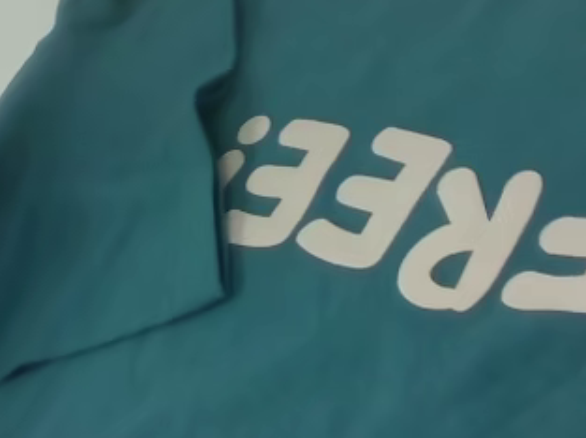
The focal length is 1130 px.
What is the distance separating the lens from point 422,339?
0.31 metres

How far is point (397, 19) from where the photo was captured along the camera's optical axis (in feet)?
1.34

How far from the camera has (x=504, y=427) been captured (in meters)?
0.28

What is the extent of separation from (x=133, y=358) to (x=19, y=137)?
0.518 feet

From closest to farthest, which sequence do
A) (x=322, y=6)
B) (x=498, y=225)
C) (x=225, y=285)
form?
(x=498, y=225) → (x=225, y=285) → (x=322, y=6)

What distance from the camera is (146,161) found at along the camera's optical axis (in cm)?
42.6

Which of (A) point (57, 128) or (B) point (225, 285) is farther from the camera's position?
(A) point (57, 128)

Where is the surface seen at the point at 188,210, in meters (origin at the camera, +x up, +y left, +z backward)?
(0.003, 0.037, -0.396)

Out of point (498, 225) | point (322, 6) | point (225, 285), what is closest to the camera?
point (498, 225)

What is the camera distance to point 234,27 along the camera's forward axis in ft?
1.50

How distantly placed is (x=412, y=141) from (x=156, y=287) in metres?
0.10

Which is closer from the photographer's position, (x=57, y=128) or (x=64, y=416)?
(x=64, y=416)

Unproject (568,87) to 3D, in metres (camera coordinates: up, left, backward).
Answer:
(0.040, -0.082, -0.346)

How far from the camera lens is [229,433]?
1.059 feet

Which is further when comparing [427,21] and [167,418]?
[427,21]

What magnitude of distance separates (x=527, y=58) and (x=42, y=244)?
0.19 m

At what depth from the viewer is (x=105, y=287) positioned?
1.297 ft

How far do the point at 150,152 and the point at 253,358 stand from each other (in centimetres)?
11.9

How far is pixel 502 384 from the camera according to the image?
0.29 metres

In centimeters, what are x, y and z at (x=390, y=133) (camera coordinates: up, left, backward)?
(2.8, -3.2, -37.4)

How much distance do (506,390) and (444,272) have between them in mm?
47

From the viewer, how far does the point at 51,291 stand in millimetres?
409

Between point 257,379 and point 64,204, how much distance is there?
0.14 m
